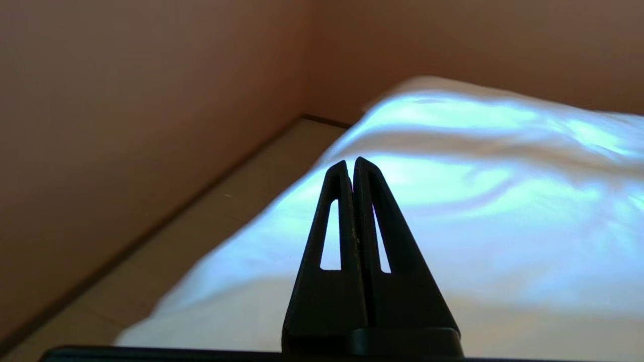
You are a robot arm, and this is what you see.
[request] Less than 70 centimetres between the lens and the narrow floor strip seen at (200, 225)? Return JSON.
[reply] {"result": false}
